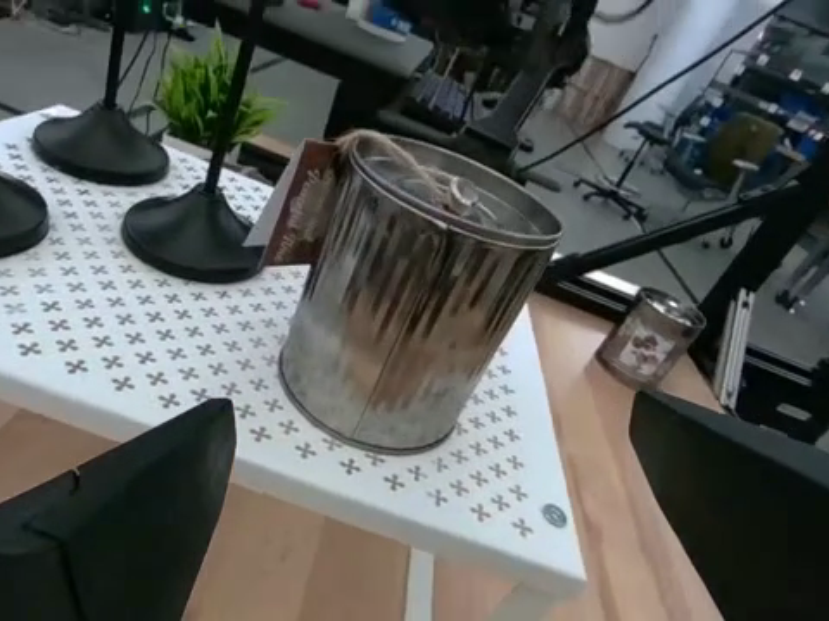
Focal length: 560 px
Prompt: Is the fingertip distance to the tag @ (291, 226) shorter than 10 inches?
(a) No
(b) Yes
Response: b

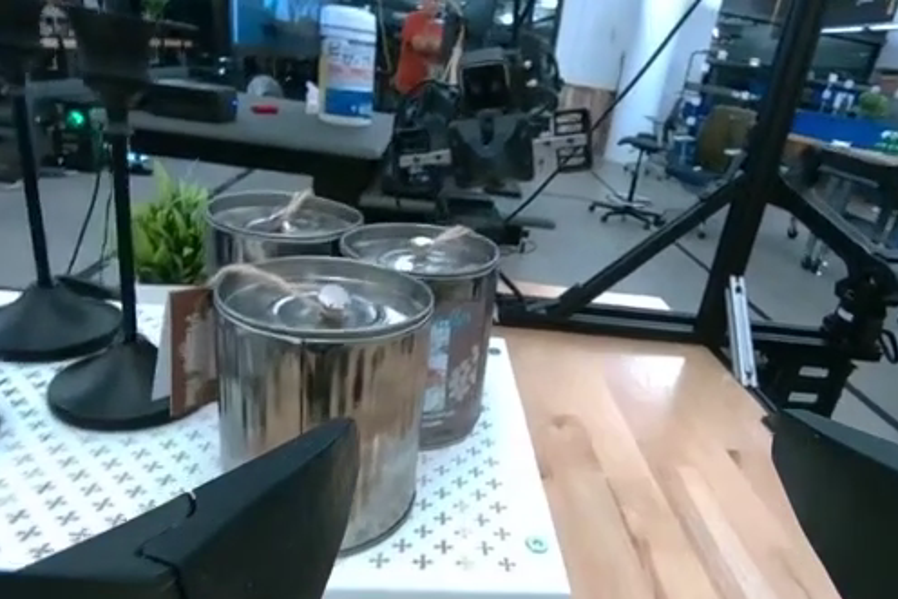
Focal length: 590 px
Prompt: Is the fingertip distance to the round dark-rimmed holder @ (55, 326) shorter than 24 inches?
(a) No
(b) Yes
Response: b

